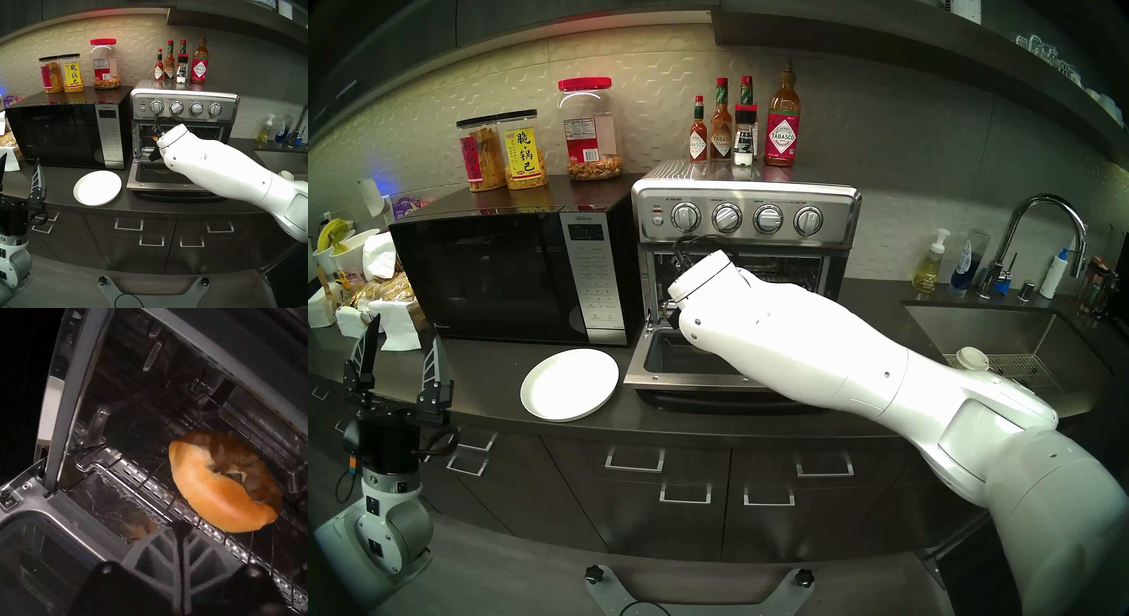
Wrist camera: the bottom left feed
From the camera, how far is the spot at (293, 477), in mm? 371 mm
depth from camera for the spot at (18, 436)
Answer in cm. 18.6 cm
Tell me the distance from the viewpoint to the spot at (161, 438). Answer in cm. 32.0 cm
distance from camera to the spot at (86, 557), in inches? 6.3 in
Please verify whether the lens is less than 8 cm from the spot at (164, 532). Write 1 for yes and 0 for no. 0
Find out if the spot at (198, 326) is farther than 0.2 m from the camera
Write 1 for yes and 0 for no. 0
